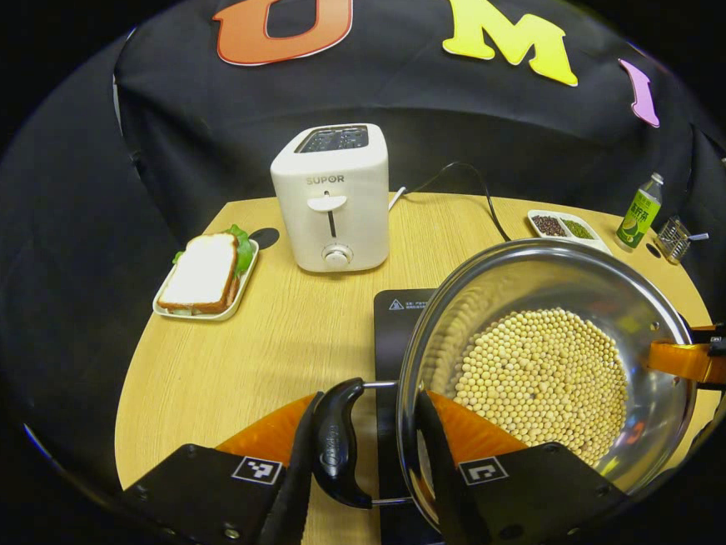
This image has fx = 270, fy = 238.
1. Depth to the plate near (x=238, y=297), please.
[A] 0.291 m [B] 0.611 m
A
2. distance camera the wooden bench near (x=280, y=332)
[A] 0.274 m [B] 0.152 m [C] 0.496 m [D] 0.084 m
A
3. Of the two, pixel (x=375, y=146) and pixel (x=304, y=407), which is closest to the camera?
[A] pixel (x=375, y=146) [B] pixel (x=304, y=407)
B
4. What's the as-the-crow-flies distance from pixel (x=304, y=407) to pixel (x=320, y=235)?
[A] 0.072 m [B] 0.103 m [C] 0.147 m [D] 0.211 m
D
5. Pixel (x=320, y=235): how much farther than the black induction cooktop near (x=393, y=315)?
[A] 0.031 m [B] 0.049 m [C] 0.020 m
B
